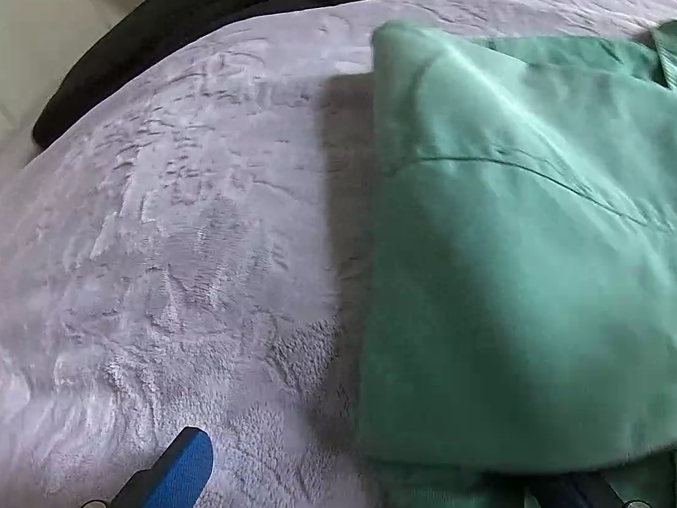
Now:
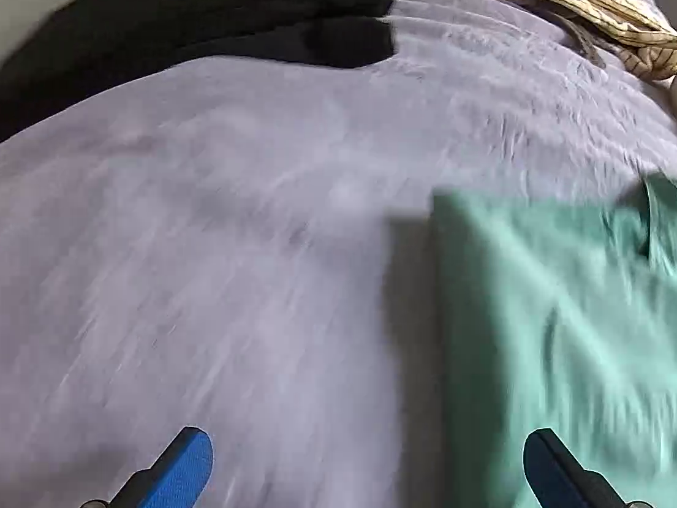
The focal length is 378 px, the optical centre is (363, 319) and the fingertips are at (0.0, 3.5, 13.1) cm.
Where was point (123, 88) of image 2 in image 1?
[163, 60]
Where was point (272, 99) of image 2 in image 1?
[279, 29]
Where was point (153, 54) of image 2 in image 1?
[185, 35]
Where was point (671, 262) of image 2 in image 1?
out of view
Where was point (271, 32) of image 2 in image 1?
out of view
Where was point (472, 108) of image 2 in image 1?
[458, 0]
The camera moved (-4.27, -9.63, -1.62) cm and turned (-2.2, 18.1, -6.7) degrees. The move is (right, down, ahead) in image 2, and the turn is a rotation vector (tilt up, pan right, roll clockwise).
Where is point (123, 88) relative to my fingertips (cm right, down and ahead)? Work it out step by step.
Match in image 1: (163, 60)
Lens distortion: too large to triangulate
Estimated depth ≈ 17.3 cm
Right of the camera ≈ -15.6 cm
Down from the camera ≈ -15.0 cm
From the fingertips = (right, down, depth) - fingertips = (-15.6, -15.0, 17.3) - (0.0, 3.5, 13.1) = (-15.6, -18.5, 4.2) cm
Between the fingers? no
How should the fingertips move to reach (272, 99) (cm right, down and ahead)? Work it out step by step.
Match in image 1: (279, 29)
Lens distortion: too large to triangulate
Estimated depth ≈ 19.2 cm
Right of the camera ≈ -5.4 cm
Down from the camera ≈ -13.0 cm
From the fingertips = (right, down, depth) - fingertips = (-5.4, -13.0, 19.2) - (0.0, 3.5, 13.1) = (-5.4, -16.5, 6.1) cm
Between the fingers? no
